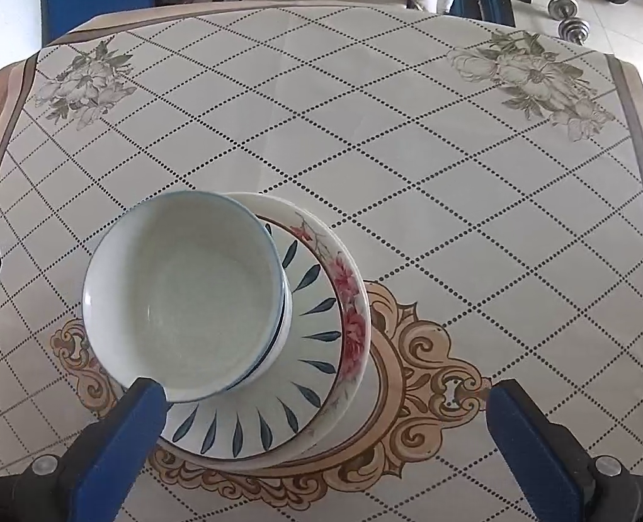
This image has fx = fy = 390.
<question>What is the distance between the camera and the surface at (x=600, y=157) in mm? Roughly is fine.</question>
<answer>~317mm</answer>
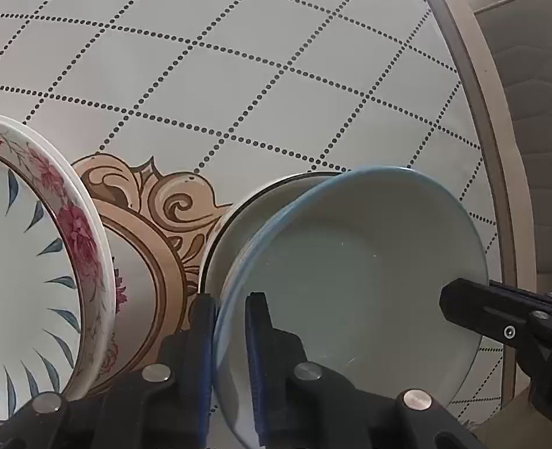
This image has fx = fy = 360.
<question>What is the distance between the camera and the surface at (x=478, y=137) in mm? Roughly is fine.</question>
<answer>~269mm</answer>
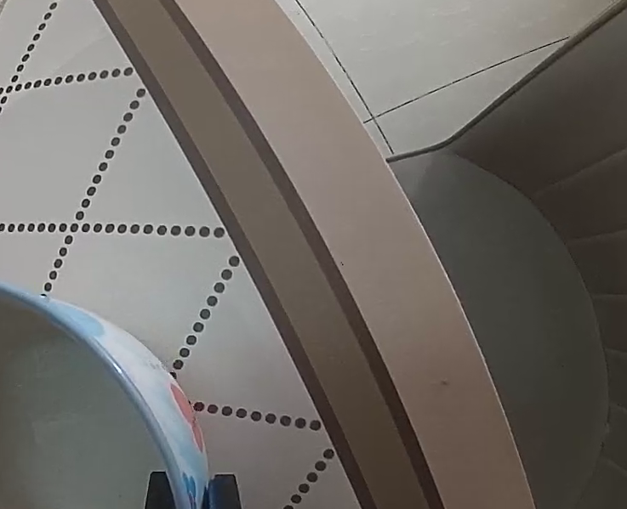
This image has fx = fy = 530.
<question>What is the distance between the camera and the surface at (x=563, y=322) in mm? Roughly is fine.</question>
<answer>~436mm</answer>
